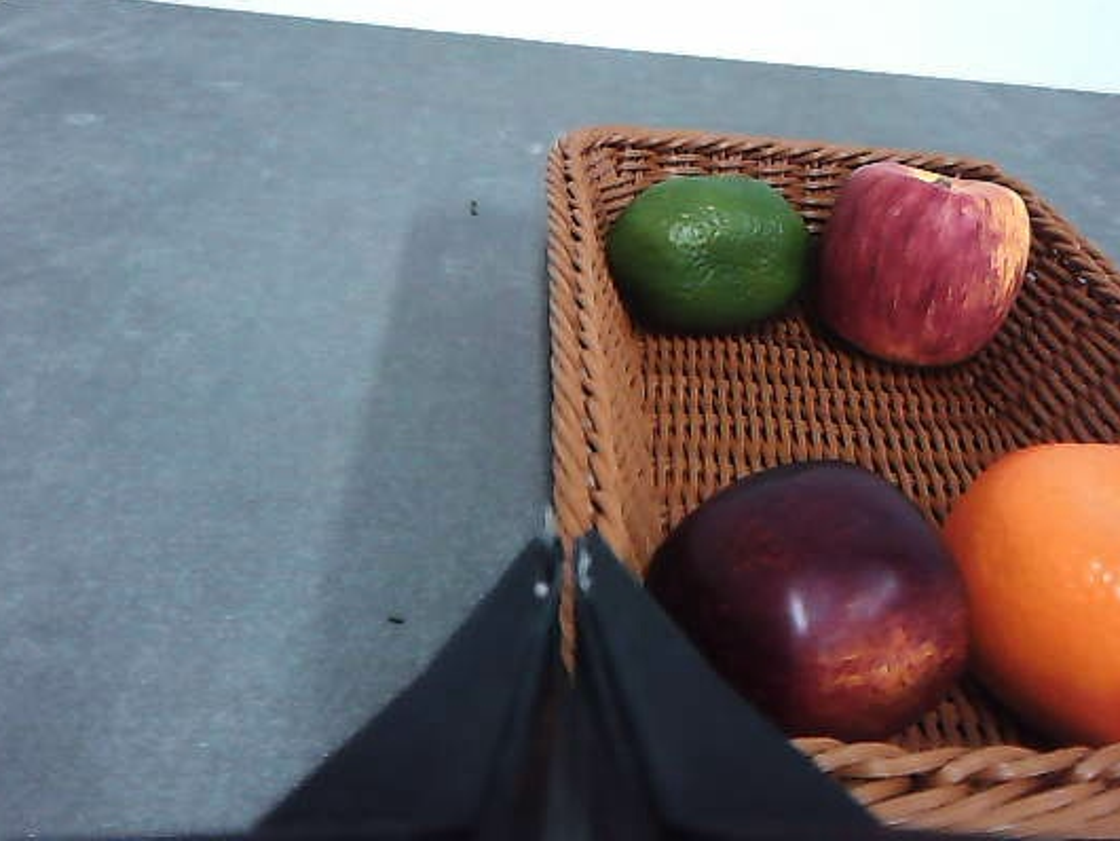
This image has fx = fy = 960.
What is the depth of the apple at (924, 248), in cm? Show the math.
Real span ≈ 6.6 cm
Edges: (900, 362), (940, 176)
Span in the image = √((940 - 900)² + (362 - 176)²) = 190 px
Distance from the camera = focal length · real span / span in the image = 960 · 6.6 / 190 = 33.3 cm
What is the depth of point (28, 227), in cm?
40.6
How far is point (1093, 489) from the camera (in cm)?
22.3
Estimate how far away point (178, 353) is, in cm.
34.4
